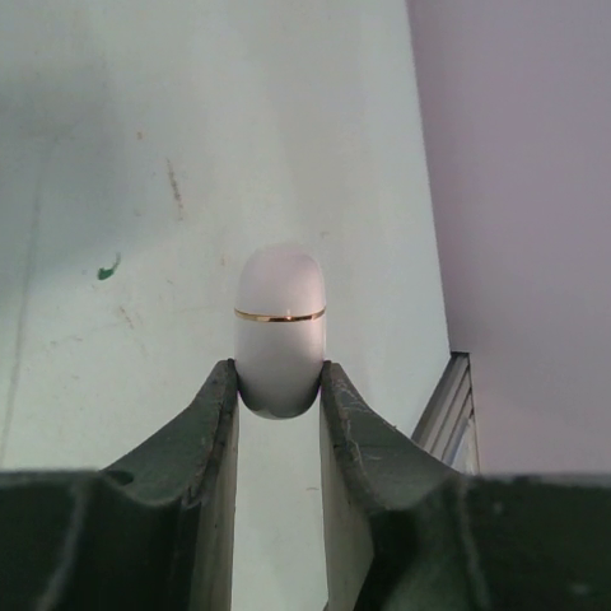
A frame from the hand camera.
- does the gripper's pointing line pass within 18 millimetres of the white earbud near 279,293
(A) Yes
(B) No
- B
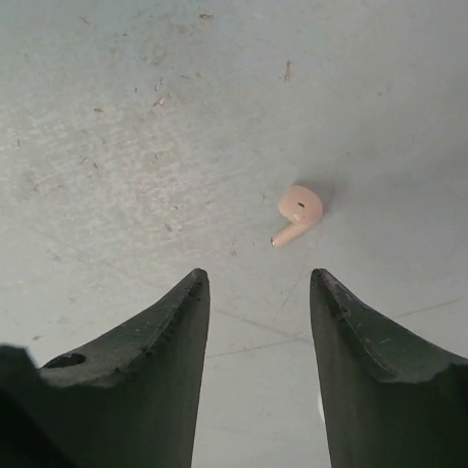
- does the gripper's pointing line pass within 50 millimetres of the tan earbud near 301,207
(A) No
(B) Yes
- B
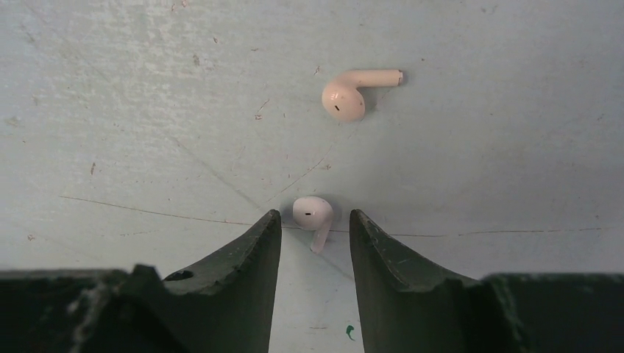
- does the gripper's pointing line pass within 30 millimetres of the tan stemmed plastic earbud near 343,99
(A) Yes
(B) No
- B
